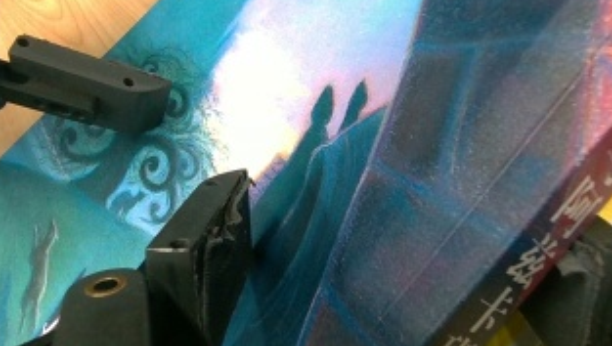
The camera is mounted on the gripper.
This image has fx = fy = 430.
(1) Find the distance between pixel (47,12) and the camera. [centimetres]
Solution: 29.0 cm
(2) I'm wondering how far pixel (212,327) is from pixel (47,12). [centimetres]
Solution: 29.7 cm
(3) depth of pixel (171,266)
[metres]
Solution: 0.069 m
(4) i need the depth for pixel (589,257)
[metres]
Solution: 0.065 m
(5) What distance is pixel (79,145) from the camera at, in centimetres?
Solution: 16.8 cm
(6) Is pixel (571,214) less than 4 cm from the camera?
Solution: No
